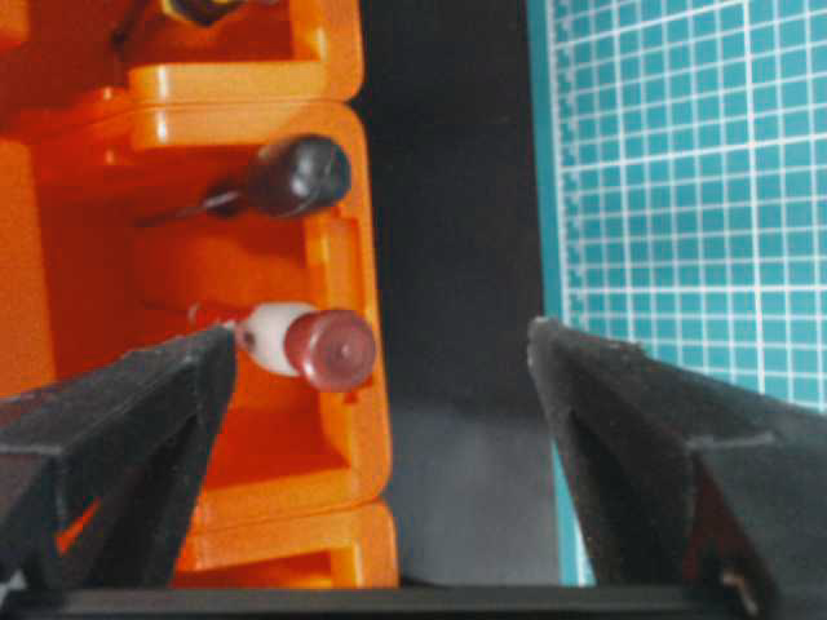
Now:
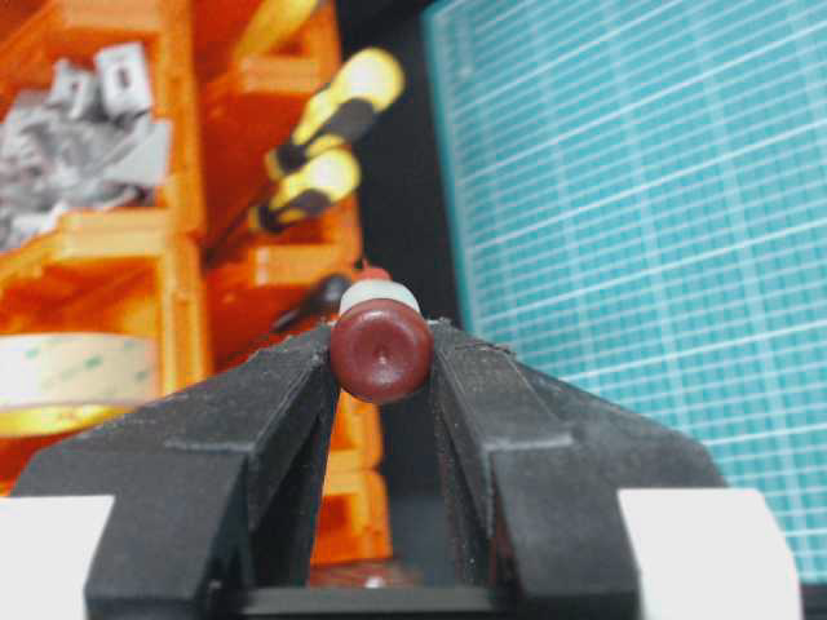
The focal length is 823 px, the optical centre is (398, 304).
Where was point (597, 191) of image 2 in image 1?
out of view
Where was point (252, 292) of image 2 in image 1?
[150, 153]
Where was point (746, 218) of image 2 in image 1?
out of view
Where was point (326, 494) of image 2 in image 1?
[284, 554]
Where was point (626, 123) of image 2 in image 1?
out of view
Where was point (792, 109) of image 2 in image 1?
out of view
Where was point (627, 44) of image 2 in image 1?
out of view
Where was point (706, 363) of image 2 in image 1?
out of view
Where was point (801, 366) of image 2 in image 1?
out of view
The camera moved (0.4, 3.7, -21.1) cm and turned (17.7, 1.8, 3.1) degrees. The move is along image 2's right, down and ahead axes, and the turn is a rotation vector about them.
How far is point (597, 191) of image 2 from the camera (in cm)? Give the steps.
In image 1: out of view, so can't triangulate
Depth ≈ 50.1 cm
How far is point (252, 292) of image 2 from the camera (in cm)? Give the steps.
In image 1: (150, 153)
Lens distortion: small
Without the rotation = (150, 153) rotated by (-17.7, -1.8, -3.1) degrees = (122, 424)
Shift in y = 424 − 292 = 132 px
Pixels from centre = 424 − 304 = 120 px
Depth = (focal length × move down − pixels from centre × move ahead) / shift = (823 × 3.7 − 120 × (-21.1)) / 132 = (3045.1 − (-2532)) / 132 = 5577.1 / 132 = 42.3 cm
